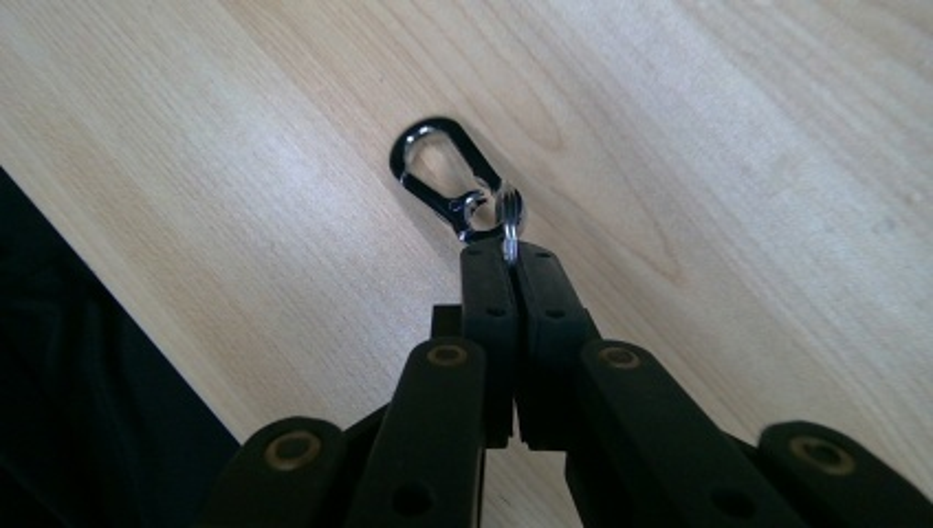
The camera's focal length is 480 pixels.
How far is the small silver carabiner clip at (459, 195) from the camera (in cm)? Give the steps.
Real span ≈ 1.9 cm
Edges: (441, 214), (489, 166)
Span in the image = sqrt((489 - 441)^2 + (214 - 166)^2) = 68 px
Depth = focal length * real span / span in the image = 480 * 1.9 / 68 = 13.4 cm
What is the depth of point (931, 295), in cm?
12.3
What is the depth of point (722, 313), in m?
0.130
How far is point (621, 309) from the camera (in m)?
0.133
